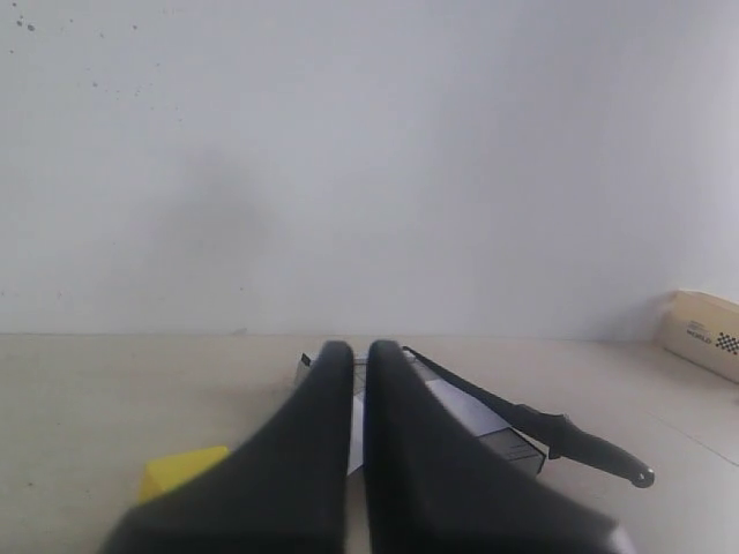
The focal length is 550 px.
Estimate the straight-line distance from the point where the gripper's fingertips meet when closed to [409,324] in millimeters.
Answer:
817

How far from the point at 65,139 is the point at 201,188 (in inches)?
5.90

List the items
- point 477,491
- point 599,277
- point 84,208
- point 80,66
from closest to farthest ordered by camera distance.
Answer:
point 477,491 → point 80,66 → point 84,208 → point 599,277

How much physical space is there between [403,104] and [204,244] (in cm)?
32.6

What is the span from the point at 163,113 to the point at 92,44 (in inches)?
3.65

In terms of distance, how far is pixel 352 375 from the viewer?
0.098m

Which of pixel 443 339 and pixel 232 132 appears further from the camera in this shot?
pixel 443 339

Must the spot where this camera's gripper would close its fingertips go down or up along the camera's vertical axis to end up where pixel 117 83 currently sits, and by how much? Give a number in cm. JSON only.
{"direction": "up", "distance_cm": 20.4}

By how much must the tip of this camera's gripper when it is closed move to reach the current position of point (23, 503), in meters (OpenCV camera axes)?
(-0.238, 0.149, 0.274)

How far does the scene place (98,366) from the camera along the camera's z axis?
59.5 centimetres

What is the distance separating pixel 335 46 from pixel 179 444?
1.577 feet

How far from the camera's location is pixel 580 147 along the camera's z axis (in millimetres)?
982

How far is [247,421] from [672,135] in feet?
3.253

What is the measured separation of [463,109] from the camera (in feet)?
2.684

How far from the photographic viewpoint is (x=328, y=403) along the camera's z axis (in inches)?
3.44

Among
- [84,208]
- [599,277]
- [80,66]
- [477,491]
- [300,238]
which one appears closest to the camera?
[477,491]

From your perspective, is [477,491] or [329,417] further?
[329,417]

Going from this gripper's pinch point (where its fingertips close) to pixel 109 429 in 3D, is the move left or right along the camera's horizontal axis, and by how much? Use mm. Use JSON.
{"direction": "left", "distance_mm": 223}

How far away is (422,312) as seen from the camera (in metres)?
0.933

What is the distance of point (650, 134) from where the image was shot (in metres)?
1.070

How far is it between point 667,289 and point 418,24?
37.47 inches

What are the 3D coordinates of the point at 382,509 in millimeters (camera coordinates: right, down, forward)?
(3, 37, 81)

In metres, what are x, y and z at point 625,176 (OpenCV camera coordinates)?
(0.508, -0.147, 1.078)

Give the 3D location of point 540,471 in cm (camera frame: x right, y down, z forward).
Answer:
(20.0, 24.4, 62.5)

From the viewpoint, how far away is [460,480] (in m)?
0.066

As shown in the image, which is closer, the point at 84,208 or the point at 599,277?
the point at 84,208

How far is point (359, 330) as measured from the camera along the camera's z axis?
2.873ft
